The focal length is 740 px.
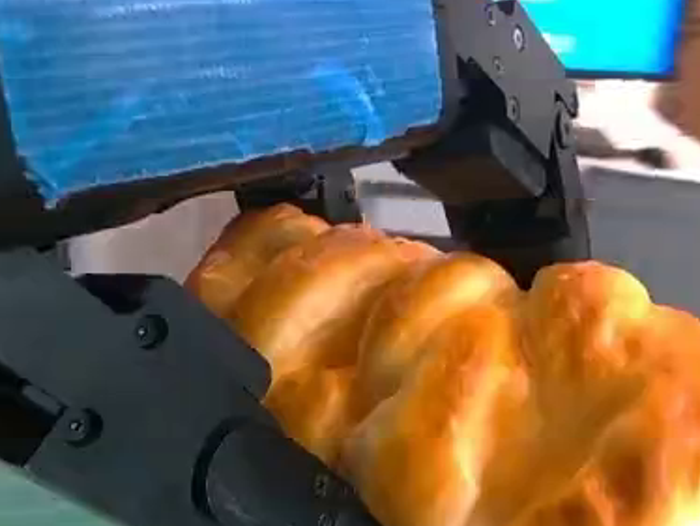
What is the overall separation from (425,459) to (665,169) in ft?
3.964

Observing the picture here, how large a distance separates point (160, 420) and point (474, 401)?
0.160ft

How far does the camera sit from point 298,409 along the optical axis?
0.127 m

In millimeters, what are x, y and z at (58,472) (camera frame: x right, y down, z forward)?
(-33, 24, 90)

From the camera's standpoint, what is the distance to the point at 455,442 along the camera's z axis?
116 millimetres

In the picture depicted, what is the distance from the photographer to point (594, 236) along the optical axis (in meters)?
1.001

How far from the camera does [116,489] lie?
0.095 meters

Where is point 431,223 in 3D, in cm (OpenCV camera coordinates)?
(13.7, -6.5, 122.0)

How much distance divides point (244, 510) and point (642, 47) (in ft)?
4.371

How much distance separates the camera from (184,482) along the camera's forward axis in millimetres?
101

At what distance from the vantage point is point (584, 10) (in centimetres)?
122.4

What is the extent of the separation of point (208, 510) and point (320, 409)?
0.030 metres

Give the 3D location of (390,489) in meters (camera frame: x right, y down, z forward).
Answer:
(0.007, 0.037, 0.119)

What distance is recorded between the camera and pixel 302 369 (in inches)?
5.11

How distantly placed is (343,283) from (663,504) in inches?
2.52

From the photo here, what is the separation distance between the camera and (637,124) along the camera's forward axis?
4.908 ft

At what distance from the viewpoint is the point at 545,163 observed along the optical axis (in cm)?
14.1
